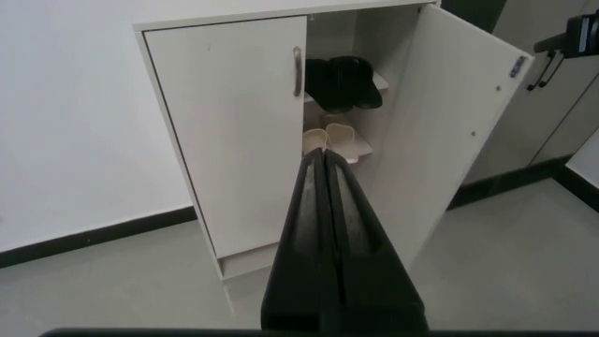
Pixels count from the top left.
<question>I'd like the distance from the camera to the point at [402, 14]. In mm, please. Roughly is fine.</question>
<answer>The camera sees the point at [402, 14] at a depth of 650mm.</answer>
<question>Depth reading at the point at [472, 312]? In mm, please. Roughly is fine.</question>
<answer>The depth at the point at [472, 312] is 966mm.</answer>
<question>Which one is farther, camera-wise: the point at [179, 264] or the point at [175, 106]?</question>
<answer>Looking at the point at [179, 264] and the point at [175, 106], the one further back is the point at [179, 264].</answer>
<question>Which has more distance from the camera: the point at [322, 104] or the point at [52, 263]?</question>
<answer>Looking at the point at [52, 263] and the point at [322, 104], the one further back is the point at [52, 263].</answer>
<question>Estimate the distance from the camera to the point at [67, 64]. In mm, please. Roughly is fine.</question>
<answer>The depth of the point at [67, 64] is 689mm.</answer>
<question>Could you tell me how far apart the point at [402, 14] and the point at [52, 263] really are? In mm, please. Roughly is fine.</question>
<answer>A string stretched from the point at [402, 14] to the point at [52, 263] would measure 1283mm.</answer>
